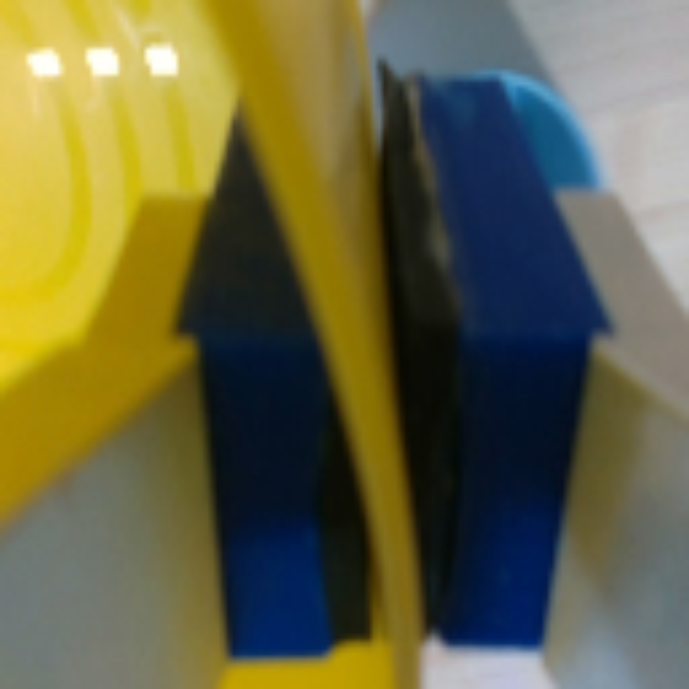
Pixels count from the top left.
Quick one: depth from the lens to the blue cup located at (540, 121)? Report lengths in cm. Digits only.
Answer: 21.3
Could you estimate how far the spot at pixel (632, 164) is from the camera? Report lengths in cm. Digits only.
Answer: 30.7
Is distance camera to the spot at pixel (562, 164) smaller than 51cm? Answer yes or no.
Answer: Yes.
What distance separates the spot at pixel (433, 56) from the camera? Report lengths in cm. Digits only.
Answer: 28.6
